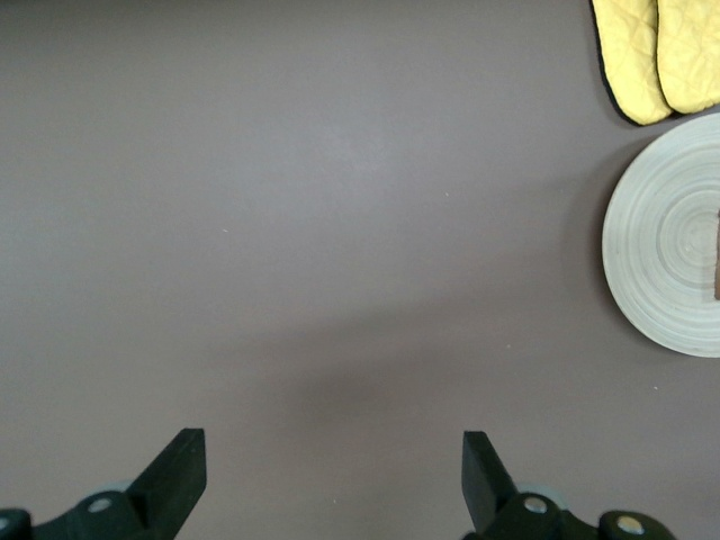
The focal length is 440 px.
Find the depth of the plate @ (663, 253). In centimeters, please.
54.4 centimeters
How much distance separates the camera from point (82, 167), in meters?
0.530 meters
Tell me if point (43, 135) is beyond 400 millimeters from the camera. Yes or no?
yes
